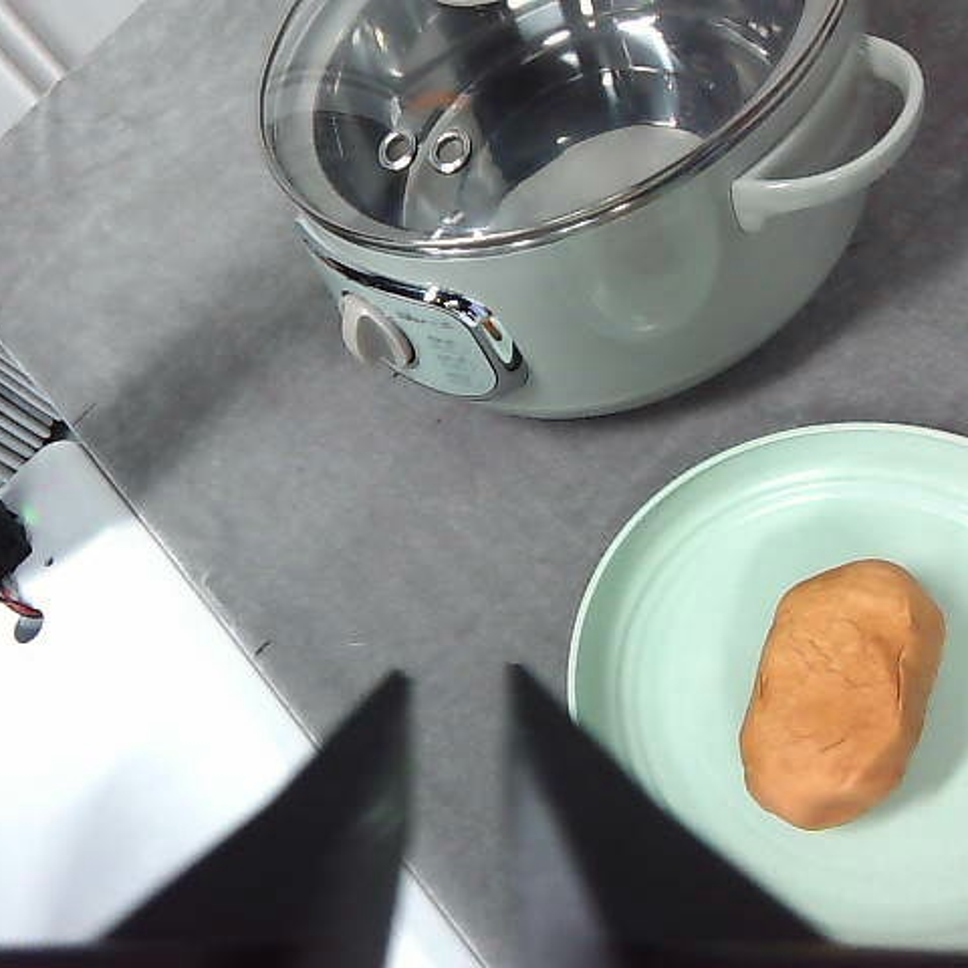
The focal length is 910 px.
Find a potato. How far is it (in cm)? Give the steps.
Pixel: (848, 670)
Opposite edges: (805, 828), (877, 561)
Span in the image = sqrt((877 - 805)^2 + (828 - 561)^2) = 277 px
True span: about 9.0 cm
Distance from the camera = focal length * true span / span in the image = 910 * 9.0 / 277 = 29.6 cm
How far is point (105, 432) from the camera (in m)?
0.553
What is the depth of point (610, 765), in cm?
9.6
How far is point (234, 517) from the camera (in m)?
0.486
